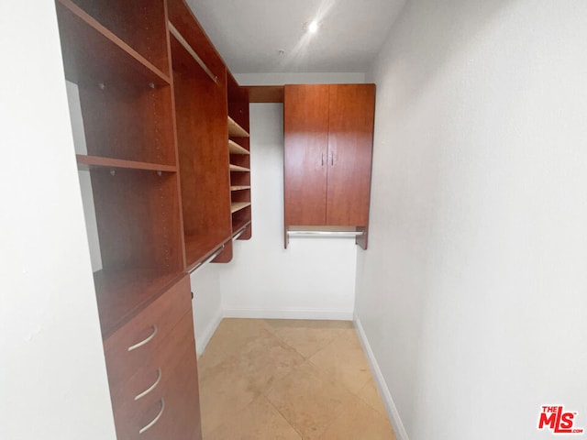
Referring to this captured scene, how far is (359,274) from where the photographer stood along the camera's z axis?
2.24 metres

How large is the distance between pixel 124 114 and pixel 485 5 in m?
1.35

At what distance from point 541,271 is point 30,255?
1085 mm

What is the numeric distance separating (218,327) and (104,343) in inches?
79.0

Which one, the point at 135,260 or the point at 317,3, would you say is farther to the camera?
the point at 317,3

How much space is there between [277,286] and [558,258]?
2.23 m

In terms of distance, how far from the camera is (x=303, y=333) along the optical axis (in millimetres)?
2254

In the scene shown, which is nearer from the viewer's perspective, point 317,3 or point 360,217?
point 317,3

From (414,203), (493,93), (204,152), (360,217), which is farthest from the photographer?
(360,217)

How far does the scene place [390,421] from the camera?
1.40m

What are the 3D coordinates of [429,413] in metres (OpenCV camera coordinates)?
(0.64, 0.91, 1.00)

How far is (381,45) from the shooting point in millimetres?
1661

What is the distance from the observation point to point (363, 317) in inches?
82.6

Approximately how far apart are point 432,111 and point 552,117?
0.54m

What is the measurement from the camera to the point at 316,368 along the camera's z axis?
1820 millimetres

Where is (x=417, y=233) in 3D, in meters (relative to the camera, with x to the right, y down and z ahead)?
(0.66, 0.07, 1.13)

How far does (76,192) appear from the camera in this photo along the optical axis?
0.41m

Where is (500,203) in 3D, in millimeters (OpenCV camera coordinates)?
(645, -53, 666)

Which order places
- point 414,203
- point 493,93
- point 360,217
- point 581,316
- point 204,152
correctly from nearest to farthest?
point 581,316 < point 493,93 < point 414,203 < point 204,152 < point 360,217

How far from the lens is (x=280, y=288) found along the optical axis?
2.48 meters

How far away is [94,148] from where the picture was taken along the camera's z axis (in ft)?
2.85

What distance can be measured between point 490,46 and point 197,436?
205 centimetres

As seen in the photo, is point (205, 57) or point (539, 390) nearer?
point (539, 390)
